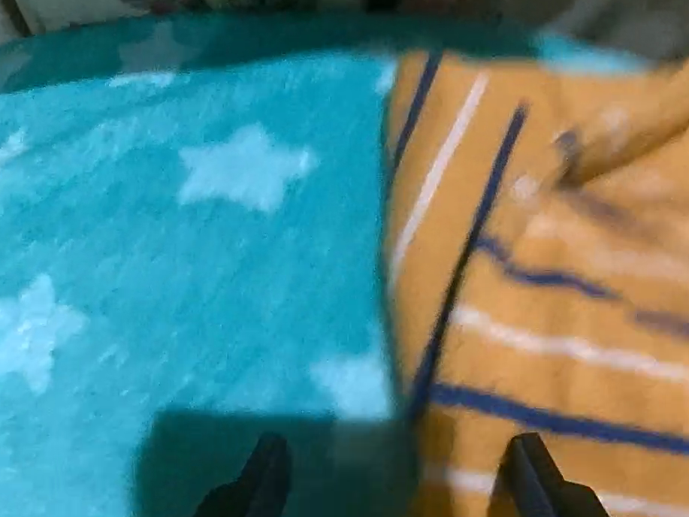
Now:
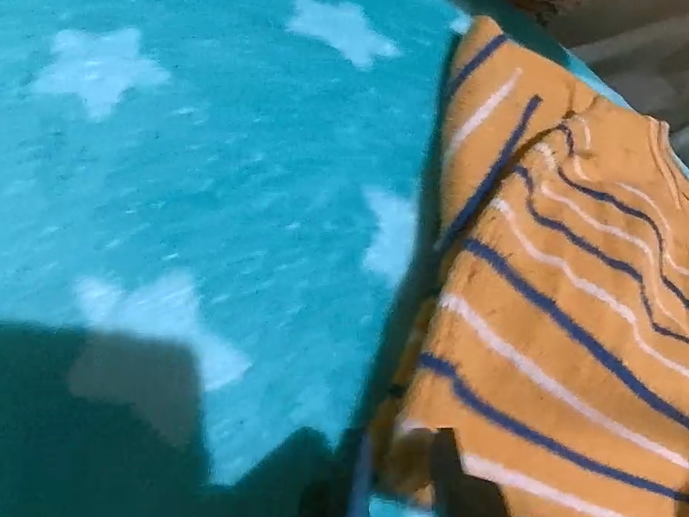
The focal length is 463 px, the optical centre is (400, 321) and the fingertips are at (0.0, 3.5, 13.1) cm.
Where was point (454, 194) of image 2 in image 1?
[414, 323]
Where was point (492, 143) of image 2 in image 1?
[455, 219]
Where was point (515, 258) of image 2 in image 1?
[503, 381]
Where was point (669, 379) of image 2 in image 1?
out of view
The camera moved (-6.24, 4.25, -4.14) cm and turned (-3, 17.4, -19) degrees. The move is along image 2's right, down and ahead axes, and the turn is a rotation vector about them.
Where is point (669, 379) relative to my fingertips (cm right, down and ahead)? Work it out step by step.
Match in image 1: out of view, so can't triangulate
Depth ≈ 19.2 cm
Right of the camera ≈ 12.7 cm
Down from the camera ≈ 2.8 cm
Offset = (right, down, depth) − fingertips = (12.7, 2.8, 19.2) − (0.0, 3.5, 13.1) = (12.7, -0.7, 6.1) cm
Would closing now pinch that exact spot? no
